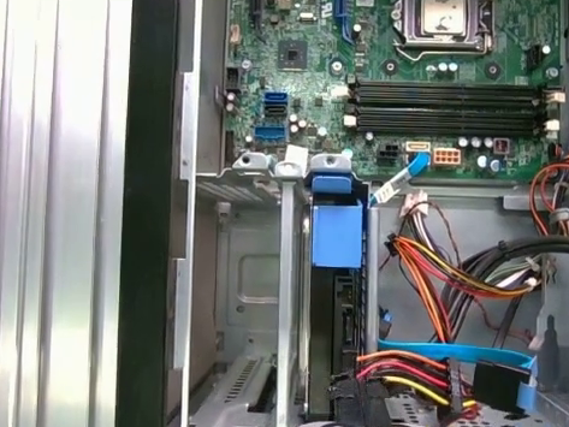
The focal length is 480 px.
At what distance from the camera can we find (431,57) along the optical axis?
345 mm

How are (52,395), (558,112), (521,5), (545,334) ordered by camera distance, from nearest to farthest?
(545,334), (558,112), (521,5), (52,395)

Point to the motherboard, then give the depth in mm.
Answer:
(419,33), 343 mm

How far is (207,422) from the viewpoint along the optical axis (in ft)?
0.719

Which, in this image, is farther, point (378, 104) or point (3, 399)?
point (3, 399)

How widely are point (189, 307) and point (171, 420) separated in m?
0.045

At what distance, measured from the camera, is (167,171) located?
194 mm

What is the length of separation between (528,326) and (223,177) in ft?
0.859

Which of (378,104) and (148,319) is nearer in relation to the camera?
(148,319)

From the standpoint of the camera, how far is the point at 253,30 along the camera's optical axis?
35.7 centimetres

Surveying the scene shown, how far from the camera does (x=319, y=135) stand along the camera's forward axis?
13.63 inches

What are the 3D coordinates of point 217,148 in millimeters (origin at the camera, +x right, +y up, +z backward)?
(-47, 46, -344)

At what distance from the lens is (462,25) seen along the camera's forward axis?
0.338 meters

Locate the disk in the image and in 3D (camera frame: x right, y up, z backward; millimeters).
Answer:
(337, 322), at (23, -47, -205)

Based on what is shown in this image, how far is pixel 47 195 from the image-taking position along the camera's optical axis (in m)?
0.382

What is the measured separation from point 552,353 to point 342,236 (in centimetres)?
23.4

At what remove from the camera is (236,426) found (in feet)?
0.720

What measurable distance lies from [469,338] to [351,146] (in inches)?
6.65

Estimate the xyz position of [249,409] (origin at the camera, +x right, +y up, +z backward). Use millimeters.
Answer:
(-17, -99, -241)
